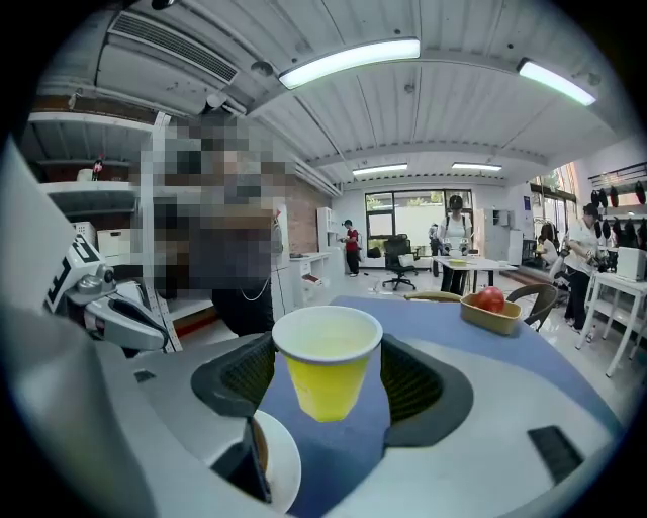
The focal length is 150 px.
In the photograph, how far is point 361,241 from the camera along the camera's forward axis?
182.60 inches

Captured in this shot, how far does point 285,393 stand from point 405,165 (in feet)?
11.700

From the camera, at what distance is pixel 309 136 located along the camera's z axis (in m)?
2.216

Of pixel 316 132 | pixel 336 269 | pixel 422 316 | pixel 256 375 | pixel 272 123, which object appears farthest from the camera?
pixel 336 269

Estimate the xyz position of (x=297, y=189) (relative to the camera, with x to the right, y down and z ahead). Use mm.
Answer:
(-623, -1525, 3092)

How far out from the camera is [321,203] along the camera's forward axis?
4.194 m

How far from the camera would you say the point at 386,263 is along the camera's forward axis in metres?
2.945

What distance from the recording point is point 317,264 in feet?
9.909

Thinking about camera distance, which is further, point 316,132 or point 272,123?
point 316,132

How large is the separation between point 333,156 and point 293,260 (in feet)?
7.862

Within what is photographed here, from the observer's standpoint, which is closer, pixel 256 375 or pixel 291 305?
pixel 256 375

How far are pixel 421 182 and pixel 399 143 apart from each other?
74.92 inches

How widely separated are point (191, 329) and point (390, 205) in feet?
17.117

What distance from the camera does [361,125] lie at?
6.383ft

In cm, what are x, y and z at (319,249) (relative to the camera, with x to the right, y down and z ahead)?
(-16.8, -27.4, 392.4)

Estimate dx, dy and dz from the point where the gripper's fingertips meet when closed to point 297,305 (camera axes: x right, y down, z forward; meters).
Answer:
(-0.435, 0.642, 2.157)

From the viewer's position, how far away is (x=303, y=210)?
3365 mm

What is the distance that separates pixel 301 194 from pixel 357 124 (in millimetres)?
1836

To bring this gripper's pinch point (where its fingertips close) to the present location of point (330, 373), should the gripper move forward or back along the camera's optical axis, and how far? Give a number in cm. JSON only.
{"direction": "back", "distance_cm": 3.6}

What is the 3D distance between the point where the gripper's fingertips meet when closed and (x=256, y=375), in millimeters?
51

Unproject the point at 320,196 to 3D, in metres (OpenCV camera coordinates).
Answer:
(-0.157, -1.811, 4.161)

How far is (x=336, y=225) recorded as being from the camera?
4.354 m

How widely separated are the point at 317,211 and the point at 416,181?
2977mm

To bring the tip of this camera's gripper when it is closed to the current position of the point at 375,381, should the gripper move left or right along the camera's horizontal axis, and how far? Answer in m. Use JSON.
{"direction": "right", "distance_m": 0.087}

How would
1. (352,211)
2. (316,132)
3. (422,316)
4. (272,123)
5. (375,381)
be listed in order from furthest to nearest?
(352,211) > (316,132) > (272,123) > (422,316) > (375,381)

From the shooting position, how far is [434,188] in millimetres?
3680
